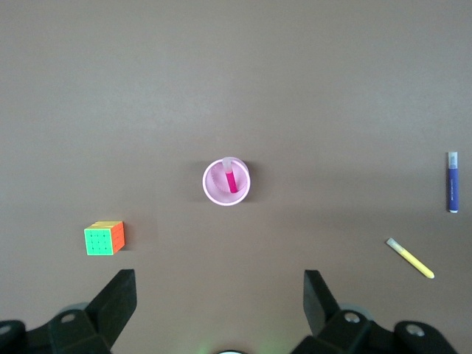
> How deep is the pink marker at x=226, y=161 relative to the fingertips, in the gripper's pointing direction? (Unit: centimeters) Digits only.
38
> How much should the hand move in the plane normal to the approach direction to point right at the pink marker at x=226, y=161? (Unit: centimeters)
1 to the left, 6 up
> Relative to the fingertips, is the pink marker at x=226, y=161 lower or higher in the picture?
Higher.
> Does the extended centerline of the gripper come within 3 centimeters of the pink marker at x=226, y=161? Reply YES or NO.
NO.
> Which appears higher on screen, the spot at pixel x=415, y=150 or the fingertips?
The spot at pixel x=415, y=150.
